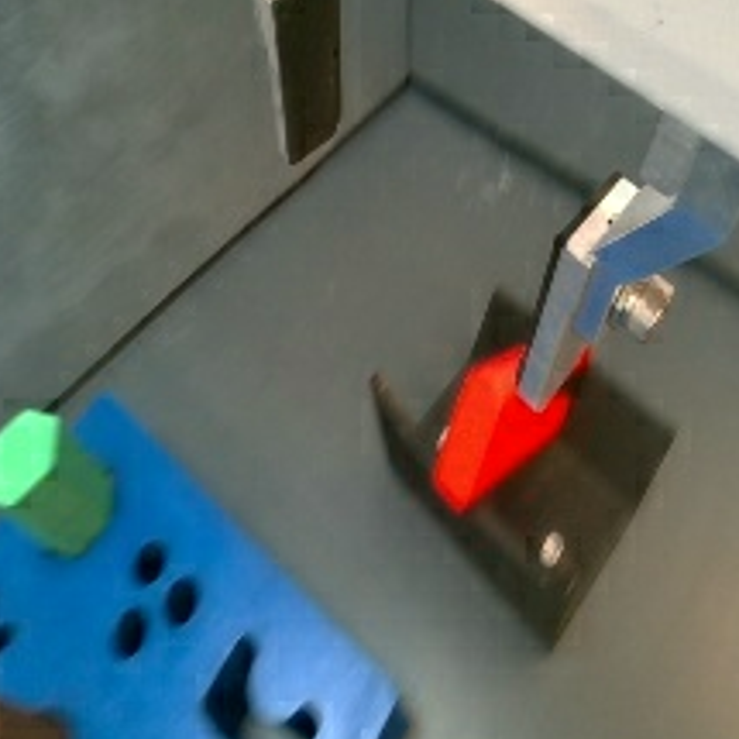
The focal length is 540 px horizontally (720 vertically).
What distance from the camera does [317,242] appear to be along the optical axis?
0.436 metres

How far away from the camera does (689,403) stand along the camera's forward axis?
1.058 feet

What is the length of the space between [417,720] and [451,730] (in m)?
0.017

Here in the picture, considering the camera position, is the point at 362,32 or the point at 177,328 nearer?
the point at 177,328

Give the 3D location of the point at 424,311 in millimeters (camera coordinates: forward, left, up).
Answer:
(387, -40, 32)

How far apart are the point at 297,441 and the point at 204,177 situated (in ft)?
0.623

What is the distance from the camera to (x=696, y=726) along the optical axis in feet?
0.827

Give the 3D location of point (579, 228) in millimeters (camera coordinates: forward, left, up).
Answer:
(99, -39, 20)

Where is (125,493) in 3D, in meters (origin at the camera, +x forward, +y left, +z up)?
(0.303, 0.136, -0.052)

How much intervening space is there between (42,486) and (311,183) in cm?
28.7

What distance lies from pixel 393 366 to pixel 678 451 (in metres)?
0.179

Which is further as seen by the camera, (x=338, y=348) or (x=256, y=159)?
(x=256, y=159)

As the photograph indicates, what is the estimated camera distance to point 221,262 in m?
0.444

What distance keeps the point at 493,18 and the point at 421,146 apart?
3.88 inches

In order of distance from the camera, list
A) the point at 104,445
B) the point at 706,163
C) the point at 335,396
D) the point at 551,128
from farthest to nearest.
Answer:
the point at 551,128
the point at 335,396
the point at 104,445
the point at 706,163

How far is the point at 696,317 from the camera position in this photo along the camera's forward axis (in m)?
0.347

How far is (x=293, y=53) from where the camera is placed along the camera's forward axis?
140 millimetres

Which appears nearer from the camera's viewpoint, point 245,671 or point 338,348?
point 245,671

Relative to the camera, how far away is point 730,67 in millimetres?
59

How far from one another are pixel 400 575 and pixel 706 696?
156 millimetres

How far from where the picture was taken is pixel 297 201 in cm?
46.2

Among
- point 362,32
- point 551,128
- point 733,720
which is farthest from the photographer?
point 362,32

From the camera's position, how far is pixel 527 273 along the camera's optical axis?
0.387 meters
